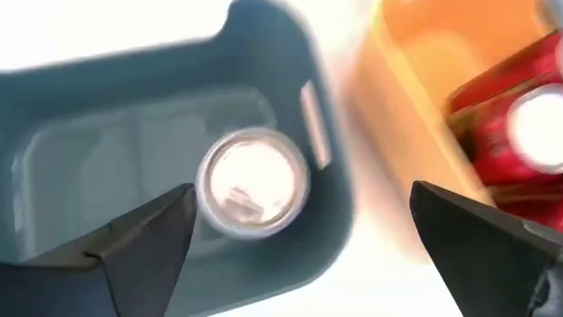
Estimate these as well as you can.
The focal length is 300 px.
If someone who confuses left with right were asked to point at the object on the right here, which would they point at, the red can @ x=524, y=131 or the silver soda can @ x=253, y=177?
The silver soda can.

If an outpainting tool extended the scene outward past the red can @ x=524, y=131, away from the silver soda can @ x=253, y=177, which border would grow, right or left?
Right.

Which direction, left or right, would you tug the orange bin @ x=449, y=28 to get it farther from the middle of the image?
Right.

